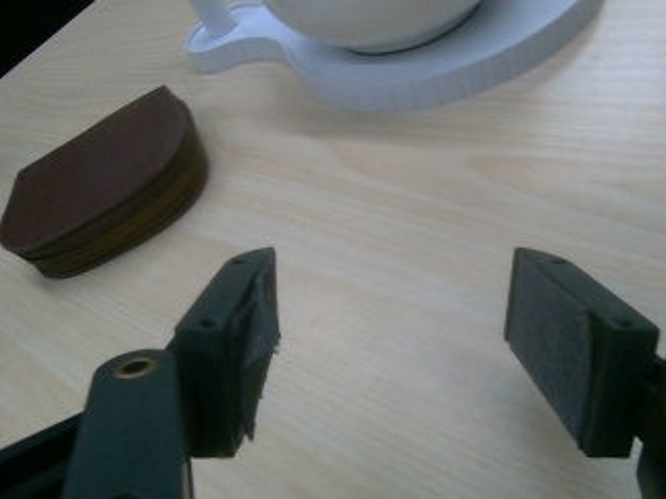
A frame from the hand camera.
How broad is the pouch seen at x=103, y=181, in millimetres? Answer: 100mm.
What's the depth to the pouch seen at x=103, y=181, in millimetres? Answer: 212mm.
